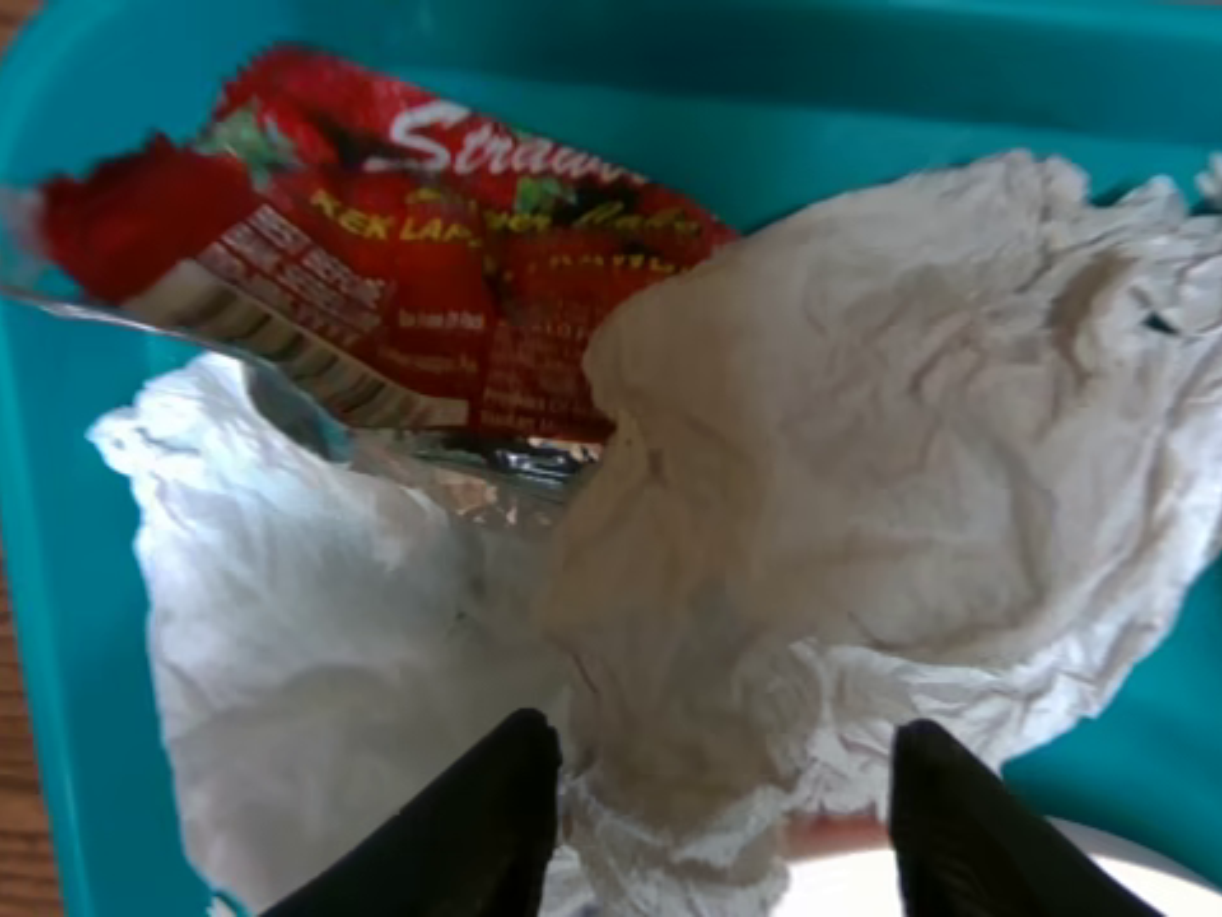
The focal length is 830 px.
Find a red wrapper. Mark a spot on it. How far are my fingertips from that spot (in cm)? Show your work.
Where the fingertips would meet: pixel (720, 753), depth ~ 9.5 cm
Red wrapper: pixel (378, 240), depth ~ 11.4 cm
Forward = object depth - fingertip depth = 11.4 - 9.5 = 1.9 cm
Right of the fingertips ~ -4.7 cm
Down from the fingertips ~ -6.4 cm
Total distance = sqrt(forward**2 + right**2 + down**2) = sqrt(1.9**2 + (-4.7)**2 + (-6.4)**2) = 8.2 cm
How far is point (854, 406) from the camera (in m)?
0.109
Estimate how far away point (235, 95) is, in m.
0.113
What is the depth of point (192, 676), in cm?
12.6
